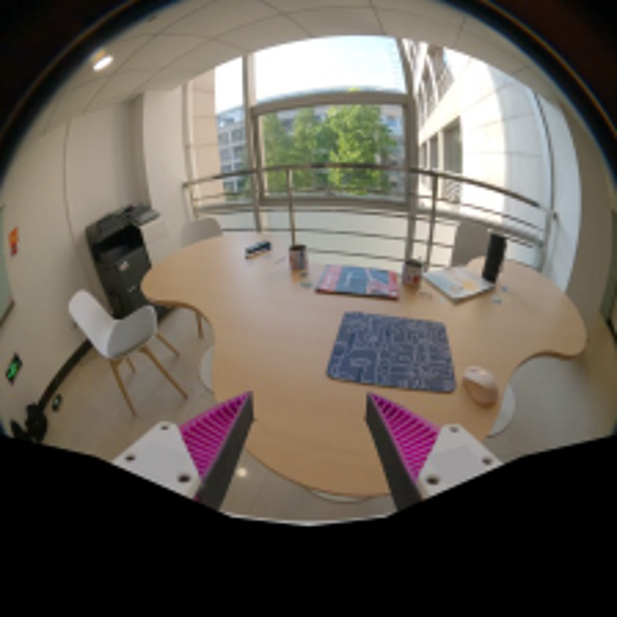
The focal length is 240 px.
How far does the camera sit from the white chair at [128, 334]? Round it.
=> 1.1 m
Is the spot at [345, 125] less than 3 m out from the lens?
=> Yes
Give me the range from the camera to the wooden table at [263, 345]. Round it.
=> 0.6 m
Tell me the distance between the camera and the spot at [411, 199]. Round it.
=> 1.8 m
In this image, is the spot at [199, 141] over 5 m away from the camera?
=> No
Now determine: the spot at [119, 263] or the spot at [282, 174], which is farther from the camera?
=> The spot at [282, 174]
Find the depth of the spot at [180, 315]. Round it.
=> 2.1 m
